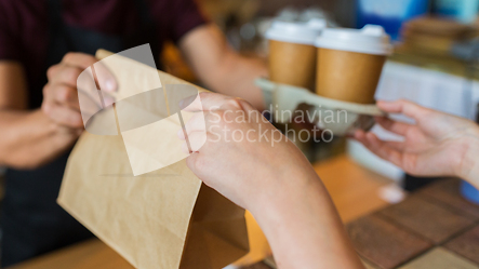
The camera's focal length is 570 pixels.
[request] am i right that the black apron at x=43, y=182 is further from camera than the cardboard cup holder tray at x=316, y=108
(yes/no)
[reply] Yes
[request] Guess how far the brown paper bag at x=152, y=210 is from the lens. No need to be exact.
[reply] Approx. 610 millimeters
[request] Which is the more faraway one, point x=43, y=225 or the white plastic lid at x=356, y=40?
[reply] Point x=43, y=225
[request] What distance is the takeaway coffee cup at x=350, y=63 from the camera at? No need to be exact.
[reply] Approx. 716 millimeters
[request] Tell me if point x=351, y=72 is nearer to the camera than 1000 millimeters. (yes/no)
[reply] Yes
